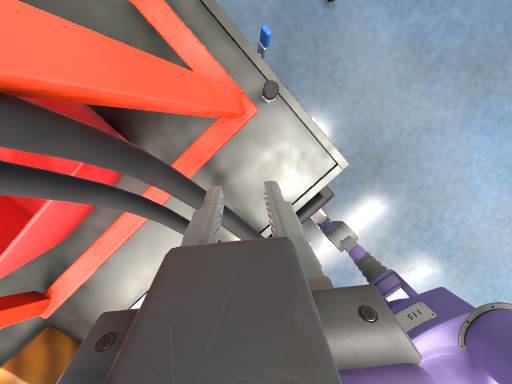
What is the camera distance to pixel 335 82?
1125 mm

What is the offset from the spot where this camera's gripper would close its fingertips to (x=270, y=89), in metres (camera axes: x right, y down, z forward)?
(0.027, -0.119, 0.069)

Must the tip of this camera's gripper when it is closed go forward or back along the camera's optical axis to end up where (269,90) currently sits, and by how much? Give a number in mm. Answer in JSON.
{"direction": "forward", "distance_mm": 69}

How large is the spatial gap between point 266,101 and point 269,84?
2.9 centimetres

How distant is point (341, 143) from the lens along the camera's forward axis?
1192mm

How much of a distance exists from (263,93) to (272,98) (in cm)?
1.2

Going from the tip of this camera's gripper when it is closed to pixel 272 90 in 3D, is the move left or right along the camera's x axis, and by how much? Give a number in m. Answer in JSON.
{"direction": "right", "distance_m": 0.029}

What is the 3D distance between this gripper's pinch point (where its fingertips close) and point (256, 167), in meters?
0.129

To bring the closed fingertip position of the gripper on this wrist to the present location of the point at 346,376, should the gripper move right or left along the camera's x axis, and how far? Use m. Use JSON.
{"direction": "right", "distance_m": 0.029}

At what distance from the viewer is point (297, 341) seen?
1.13 inches

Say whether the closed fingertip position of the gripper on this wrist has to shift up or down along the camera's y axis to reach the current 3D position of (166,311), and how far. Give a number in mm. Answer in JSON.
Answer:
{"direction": "down", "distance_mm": 20}

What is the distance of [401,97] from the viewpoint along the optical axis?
115.5 centimetres

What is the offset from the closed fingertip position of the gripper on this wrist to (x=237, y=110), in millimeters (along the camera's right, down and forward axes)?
(-12, -96, 72)

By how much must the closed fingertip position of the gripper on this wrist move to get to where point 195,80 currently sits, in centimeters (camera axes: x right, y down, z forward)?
(-4.1, -9.5, 0.6)

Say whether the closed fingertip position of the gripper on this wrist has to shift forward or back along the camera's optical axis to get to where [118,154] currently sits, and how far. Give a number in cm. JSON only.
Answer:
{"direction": "back", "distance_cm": 3.4}

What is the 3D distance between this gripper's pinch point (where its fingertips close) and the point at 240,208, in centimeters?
13.7

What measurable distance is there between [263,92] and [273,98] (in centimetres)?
1.5

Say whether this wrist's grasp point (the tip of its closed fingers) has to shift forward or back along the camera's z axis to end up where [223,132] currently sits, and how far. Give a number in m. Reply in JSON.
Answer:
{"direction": "forward", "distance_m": 0.101}

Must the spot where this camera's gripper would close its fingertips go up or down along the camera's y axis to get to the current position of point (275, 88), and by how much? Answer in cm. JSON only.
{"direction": "up", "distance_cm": 12.1}

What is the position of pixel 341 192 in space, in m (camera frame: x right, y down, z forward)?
(0.522, 0.003, 1.249)
